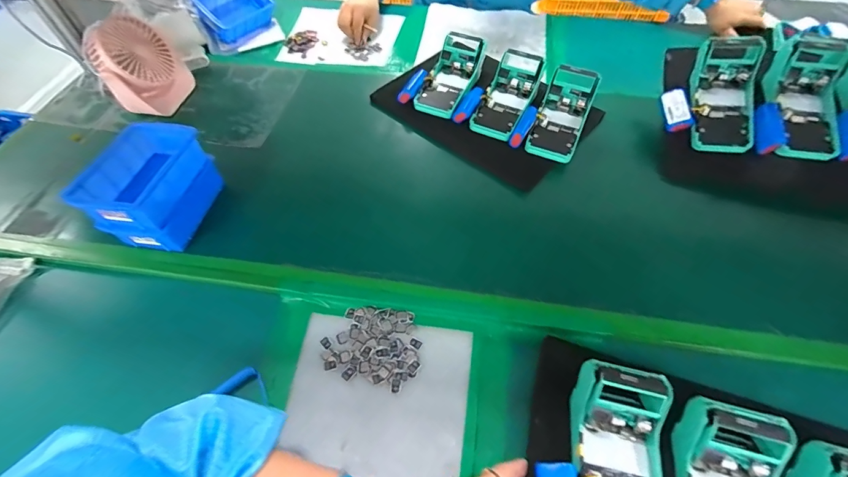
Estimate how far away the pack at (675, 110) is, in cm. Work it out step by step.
Opposite edges: (668, 90), (680, 131)
Real span ≈ 6.7 cm
Span in the image = √((680 - 668)² + (131 - 90)²) = 43 px
Focal length ≈ 370 px
Distance = focal length · real span / span in the image = 370 · 6.7 / 43 = 57.7 cm
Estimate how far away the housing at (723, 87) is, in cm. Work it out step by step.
Opposite edges: (731, 36), (715, 153)
Real span ≈ 18.1 cm
Span in the image = √((731 - 715)² + (153 - 36)²) = 118 px
Distance = focal length · real span / span in the image = 370 · 18.1 / 118 = 56.8 cm
